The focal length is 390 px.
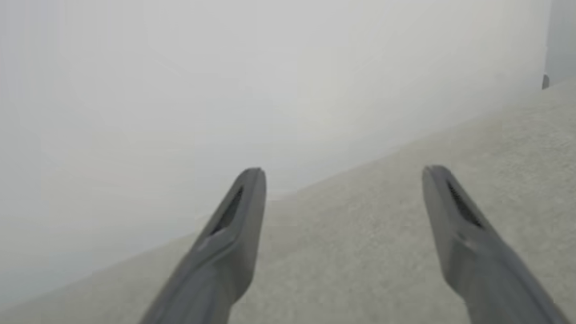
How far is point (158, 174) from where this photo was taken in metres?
0.427

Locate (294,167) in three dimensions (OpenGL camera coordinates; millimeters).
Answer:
(7, -5, -483)

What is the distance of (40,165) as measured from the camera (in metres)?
0.375

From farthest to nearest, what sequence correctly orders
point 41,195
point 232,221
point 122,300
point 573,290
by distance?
1. point 41,195
2. point 122,300
3. point 573,290
4. point 232,221

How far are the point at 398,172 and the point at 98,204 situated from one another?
29.0cm

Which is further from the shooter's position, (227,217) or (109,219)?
(109,219)

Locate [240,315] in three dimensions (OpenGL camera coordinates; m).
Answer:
(-0.024, -0.079, -0.223)

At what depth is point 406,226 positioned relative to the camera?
24.5 cm

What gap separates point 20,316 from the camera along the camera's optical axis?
28.2cm

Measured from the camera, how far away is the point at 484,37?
52.2cm

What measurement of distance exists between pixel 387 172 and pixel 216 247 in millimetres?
241

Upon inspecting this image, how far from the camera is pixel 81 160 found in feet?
1.284

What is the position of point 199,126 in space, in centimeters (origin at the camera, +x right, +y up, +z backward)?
(-9.0, 3.8, -42.2)

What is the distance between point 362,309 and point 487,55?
47.9cm

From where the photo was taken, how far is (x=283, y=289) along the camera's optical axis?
0.753 ft

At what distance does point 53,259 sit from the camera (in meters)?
0.418

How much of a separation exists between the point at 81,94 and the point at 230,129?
138mm

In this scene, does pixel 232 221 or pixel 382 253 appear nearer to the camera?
pixel 232 221

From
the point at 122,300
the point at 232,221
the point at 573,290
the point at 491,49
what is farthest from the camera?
the point at 491,49

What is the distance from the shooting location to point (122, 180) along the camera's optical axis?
0.416m

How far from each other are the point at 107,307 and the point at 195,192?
194 millimetres

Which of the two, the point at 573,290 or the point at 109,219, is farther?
the point at 109,219

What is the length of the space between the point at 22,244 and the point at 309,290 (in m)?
0.302
